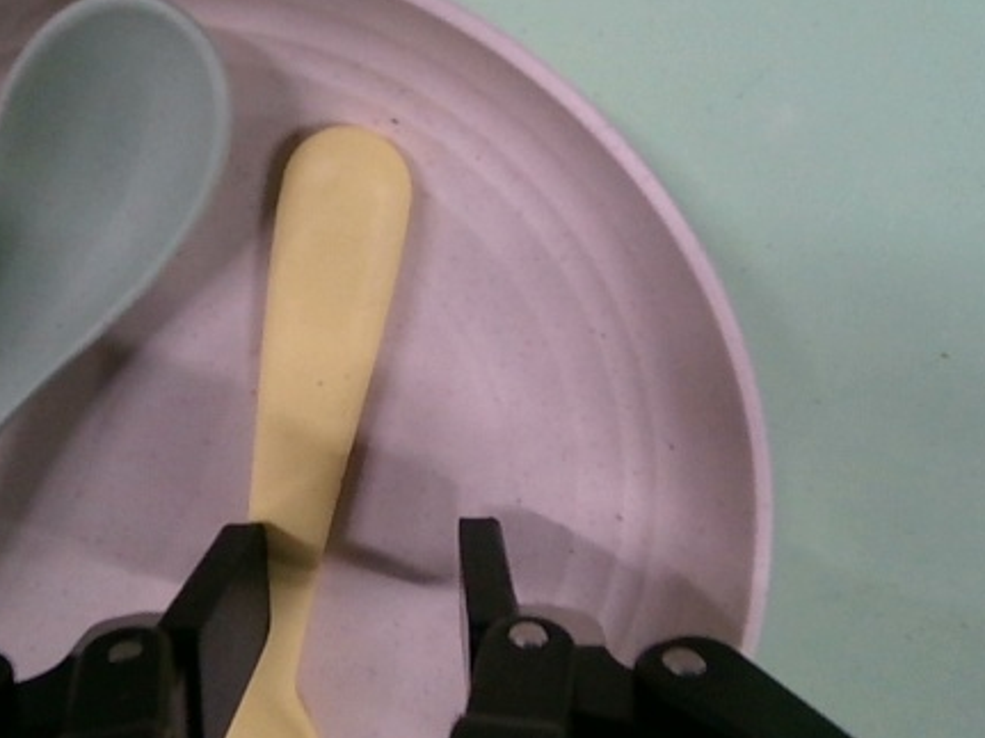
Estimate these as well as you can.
1. If the grey-green spoon located at [71, 245] slides left in the image, does the sideways gap between it and the yellow fork located at [332, 286] get smaller?
No
2. To check whether a tray fits between them, you run a ruler from the grey-green spoon located at [71, 245] toward the yellow fork located at [332, 286]. Which way in the picture does it point, left or right?
Right
